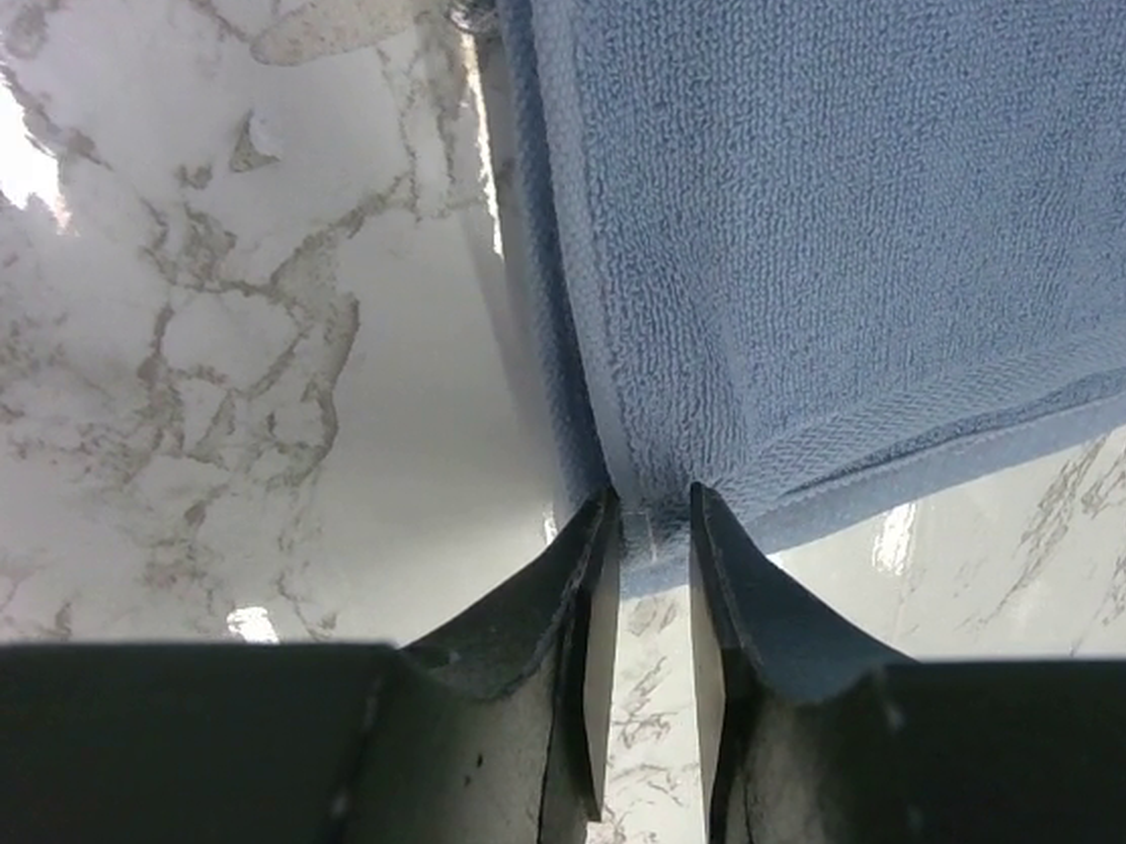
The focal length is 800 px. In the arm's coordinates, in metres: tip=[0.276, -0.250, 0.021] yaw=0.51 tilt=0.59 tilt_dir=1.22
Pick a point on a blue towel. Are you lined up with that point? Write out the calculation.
Blue towel: at (879, 195)
Spot straight below the gripper: (645, 502)
Gap right in the image ~ 0.051 m
Gap up in the image ~ 0.052 m
Image right, in the arm's axes = (cos(yaw), sin(yaw)) = (cos(0.51), sin(0.51)) = (0.873, 0.488)
Image up, in the arm's axes = (-sin(yaw), cos(yaw)) = (-0.488, 0.873)
Move = gap right * image right + gap up * image up = 0.051 * (0.873, 0.488) + 0.052 * (-0.488, 0.873) = (0.019, 0.070) m
Target = tip + move = (0.276, -0.250) + (0.019, 0.070) = (0.295, -0.180) m
Length of the move = sqrt(0.019**2 + 0.070**2) = 0.073 m
Lined up (within 0.02 m)? 0.073 >= 0.02, so no
